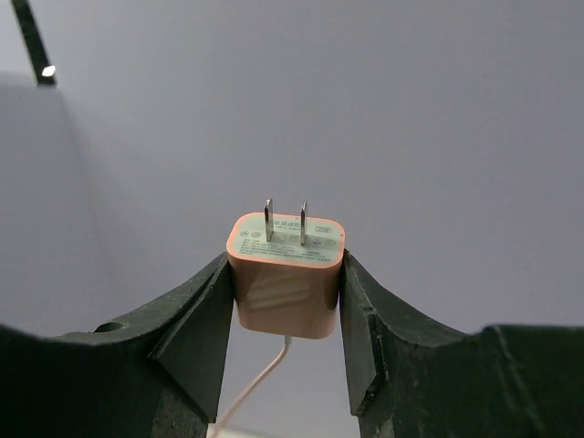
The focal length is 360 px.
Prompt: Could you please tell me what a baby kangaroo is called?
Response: A joey

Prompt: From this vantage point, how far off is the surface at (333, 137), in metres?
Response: 0.599

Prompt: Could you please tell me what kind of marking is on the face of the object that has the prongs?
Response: It has small, faint printed text on it.

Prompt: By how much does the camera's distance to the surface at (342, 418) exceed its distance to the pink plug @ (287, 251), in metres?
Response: 0.599

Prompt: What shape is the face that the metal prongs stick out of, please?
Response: A rounded rectangle

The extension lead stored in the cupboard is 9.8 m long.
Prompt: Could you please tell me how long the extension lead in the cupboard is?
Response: The extension lead in the cupboard is 9.8 m long.

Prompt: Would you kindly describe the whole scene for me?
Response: Two black gripper fingers are holding a small pinkish power adapter with two metal prongs pointing upward. A thin, light-coloured cable runs down from beneath it. The background is a plain, pale grey surface, with a dark object in the upper left corner.

